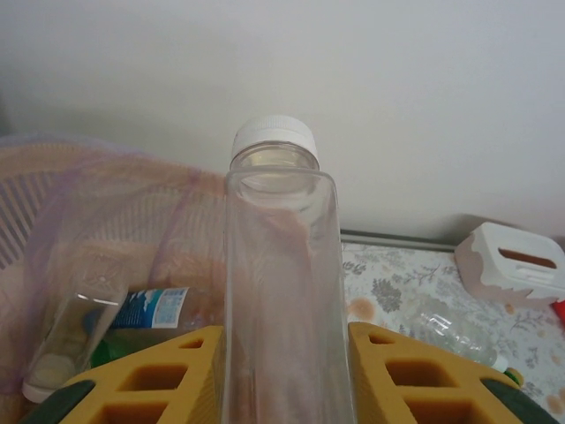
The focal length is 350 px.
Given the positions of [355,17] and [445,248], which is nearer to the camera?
[355,17]

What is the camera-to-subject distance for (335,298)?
3.88 inches

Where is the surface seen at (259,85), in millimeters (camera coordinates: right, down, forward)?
(-25, -159, 435)

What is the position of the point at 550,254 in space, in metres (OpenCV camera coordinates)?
(0.524, 0.082, 0.663)

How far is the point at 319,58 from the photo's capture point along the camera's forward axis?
0.41 metres

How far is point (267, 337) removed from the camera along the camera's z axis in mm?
91

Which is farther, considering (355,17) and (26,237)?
(355,17)

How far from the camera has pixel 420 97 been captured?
18.23 inches

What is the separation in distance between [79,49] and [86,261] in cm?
24.6

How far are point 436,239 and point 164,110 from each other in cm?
60.9

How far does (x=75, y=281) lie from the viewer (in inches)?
12.08

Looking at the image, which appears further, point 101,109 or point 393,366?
point 101,109

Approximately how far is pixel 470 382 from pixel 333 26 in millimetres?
399

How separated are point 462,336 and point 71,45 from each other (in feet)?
2.29

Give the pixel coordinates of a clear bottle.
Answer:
[282,265]

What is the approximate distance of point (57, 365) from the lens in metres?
0.31

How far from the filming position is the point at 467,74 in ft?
1.44

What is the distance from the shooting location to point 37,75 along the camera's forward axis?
1.343 ft
